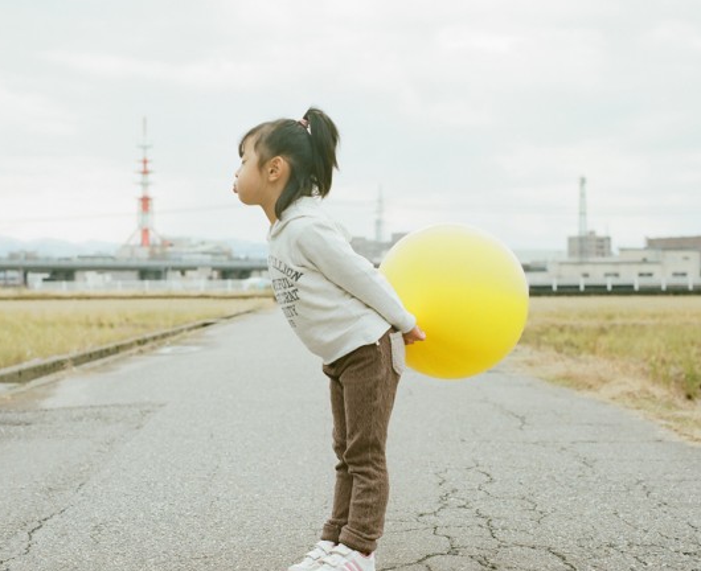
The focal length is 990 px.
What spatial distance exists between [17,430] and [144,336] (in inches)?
435

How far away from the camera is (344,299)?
11.2 ft

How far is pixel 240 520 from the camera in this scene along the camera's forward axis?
4.28 metres

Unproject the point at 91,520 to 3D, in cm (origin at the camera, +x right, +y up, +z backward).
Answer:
(-113, -103, -431)

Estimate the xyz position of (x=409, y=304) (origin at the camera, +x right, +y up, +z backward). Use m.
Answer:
(0.22, -0.07, -3.73)

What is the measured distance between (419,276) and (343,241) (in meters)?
0.48

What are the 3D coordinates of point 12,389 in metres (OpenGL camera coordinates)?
(-3.30, -1.02, -9.67)

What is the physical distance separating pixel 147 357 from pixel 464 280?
36.7 feet

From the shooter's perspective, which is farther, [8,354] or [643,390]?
[8,354]

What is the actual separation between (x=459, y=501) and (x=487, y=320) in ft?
4.14

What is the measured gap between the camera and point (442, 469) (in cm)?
549

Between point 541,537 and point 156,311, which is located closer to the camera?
point 541,537

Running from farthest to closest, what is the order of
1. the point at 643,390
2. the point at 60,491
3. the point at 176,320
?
1. the point at 176,320
2. the point at 643,390
3. the point at 60,491

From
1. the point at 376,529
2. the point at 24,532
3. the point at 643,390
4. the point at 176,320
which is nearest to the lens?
the point at 376,529

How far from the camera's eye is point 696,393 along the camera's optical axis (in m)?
10.0

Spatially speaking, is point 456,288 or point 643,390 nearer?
point 456,288

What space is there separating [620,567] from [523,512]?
921 mm

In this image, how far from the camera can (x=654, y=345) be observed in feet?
54.2

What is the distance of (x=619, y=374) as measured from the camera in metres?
10.9

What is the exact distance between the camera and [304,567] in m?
3.39

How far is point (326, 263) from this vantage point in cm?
336

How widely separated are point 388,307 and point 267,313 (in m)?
30.9

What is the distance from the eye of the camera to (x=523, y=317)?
3.97 m
